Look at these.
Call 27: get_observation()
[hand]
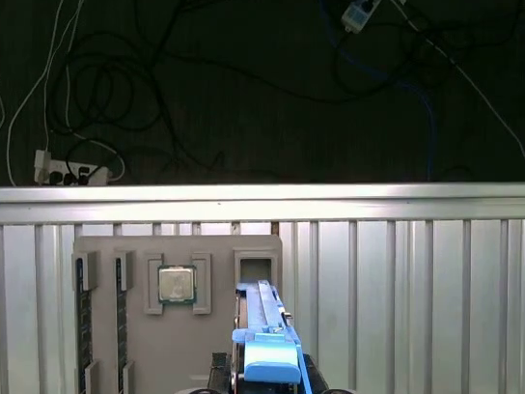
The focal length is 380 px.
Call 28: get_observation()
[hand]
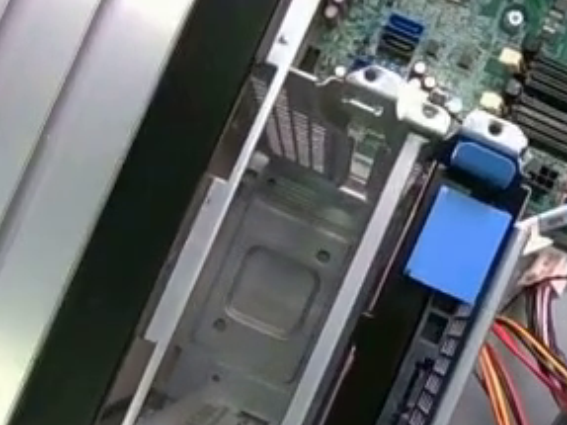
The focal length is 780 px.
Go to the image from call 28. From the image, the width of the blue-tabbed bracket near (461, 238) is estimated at 2cm.
